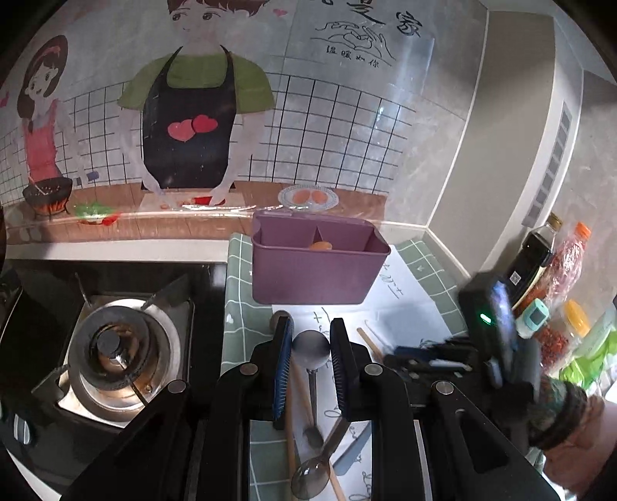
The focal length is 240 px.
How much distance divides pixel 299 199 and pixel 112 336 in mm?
383

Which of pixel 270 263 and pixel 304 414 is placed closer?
pixel 304 414

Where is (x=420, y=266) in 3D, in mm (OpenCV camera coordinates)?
(243, 13, 480)

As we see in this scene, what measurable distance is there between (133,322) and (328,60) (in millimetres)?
468

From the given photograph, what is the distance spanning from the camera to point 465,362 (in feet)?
0.527

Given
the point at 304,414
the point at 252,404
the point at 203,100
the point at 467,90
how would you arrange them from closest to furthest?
the point at 252,404 → the point at 304,414 → the point at 203,100 → the point at 467,90

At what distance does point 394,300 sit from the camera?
0.399 meters

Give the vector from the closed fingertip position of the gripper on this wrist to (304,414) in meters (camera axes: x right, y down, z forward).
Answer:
(-0.006, 0.137, 0.093)

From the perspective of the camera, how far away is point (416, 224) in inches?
21.11

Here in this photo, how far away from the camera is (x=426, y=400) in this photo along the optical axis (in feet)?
0.206

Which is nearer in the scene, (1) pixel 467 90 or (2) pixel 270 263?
(2) pixel 270 263

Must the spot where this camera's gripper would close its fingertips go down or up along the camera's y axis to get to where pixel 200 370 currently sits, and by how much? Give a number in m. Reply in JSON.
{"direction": "down", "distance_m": 0.095}

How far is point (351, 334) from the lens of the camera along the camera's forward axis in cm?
32.7

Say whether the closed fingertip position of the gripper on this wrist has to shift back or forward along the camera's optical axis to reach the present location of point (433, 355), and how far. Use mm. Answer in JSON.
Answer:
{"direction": "forward", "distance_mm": 80}

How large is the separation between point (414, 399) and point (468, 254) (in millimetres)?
467

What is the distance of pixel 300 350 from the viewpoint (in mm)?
112

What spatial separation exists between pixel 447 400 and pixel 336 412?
220mm

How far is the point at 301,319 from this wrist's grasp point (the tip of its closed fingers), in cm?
20.7

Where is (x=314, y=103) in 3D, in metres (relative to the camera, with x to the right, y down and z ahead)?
(0.008, -0.255, 0.325)

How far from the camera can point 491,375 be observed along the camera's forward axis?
12.7cm

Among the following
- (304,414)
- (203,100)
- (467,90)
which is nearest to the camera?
(304,414)

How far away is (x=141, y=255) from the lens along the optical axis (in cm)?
36.0

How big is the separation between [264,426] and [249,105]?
0.433 m

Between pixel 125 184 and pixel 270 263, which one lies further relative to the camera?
pixel 125 184

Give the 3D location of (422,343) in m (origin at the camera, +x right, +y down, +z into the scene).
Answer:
(0.181, 0.132, 0.332)

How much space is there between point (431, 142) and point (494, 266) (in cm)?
29.4

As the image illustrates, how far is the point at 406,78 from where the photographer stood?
307 millimetres
